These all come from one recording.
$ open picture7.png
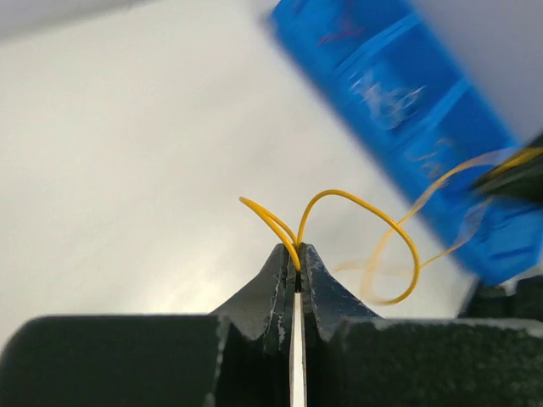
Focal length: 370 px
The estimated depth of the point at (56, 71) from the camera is 17.3 inches.
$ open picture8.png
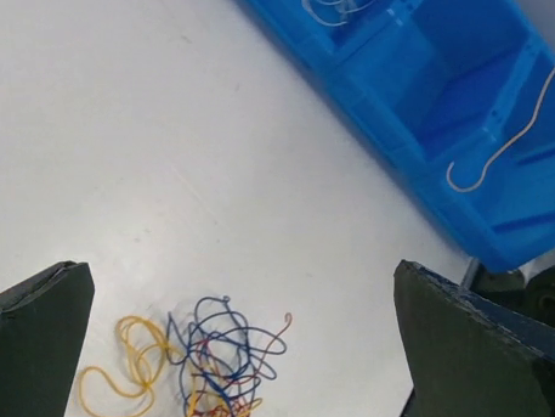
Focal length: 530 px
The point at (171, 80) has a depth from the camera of 19.4 inches.
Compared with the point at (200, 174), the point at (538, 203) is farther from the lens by 6.2 inches.
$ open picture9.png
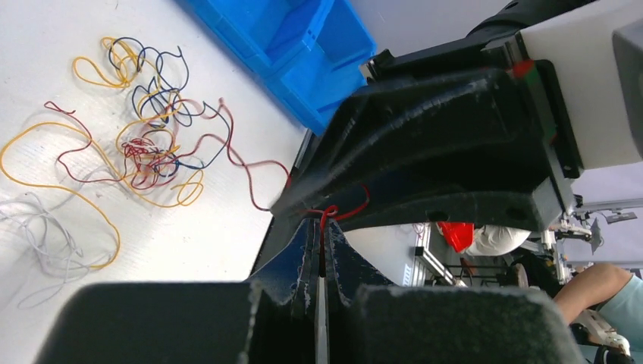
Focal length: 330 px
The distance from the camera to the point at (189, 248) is 17.2 inches.
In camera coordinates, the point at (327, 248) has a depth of 4.1 inches.
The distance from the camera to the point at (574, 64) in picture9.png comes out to 4.2 inches.
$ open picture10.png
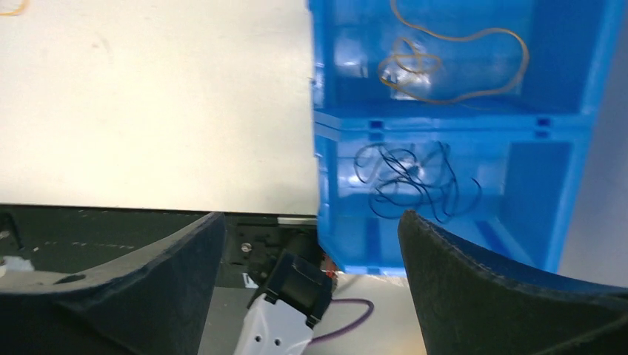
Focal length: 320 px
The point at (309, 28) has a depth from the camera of 14.3 inches.
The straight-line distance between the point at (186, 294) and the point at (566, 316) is 3.9 inches.
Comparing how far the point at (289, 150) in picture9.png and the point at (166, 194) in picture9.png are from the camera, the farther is the point at (289, 150) in picture9.png.
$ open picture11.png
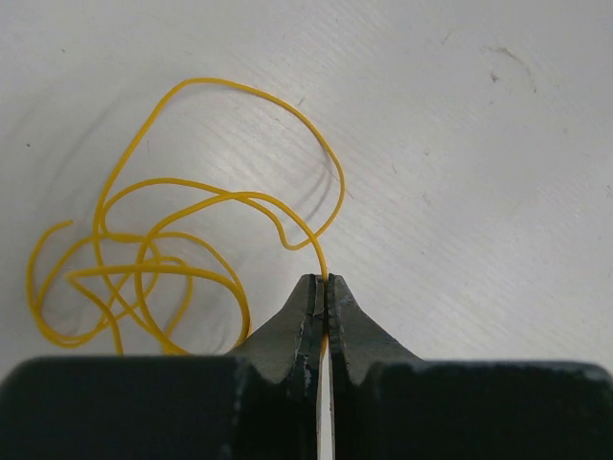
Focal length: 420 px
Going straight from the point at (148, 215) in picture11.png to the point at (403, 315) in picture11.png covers 5.5 inches.
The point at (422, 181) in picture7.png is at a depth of 23.0 inches.
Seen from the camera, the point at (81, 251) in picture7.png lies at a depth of 15.5 inches.
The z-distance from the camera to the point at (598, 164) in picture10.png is 12.0 inches.
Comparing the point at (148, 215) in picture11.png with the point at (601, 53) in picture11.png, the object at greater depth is the point at (601, 53) in picture11.png.
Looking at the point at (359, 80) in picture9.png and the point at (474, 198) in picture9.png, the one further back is the point at (359, 80) in picture9.png.
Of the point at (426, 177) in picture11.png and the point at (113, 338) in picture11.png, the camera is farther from the point at (426, 177) in picture11.png.
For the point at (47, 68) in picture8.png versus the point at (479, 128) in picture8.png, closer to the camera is the point at (47, 68) in picture8.png.
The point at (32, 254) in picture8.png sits 15.4 inches from the camera.
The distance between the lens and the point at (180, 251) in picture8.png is 18.0 inches.
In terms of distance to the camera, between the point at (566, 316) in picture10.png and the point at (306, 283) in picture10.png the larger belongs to the point at (306, 283) in picture10.png.
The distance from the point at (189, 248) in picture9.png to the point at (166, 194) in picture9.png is 3.1 inches.
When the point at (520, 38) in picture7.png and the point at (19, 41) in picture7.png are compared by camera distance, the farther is the point at (520, 38) in picture7.png.
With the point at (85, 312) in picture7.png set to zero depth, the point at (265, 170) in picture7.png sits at 5.2 inches.
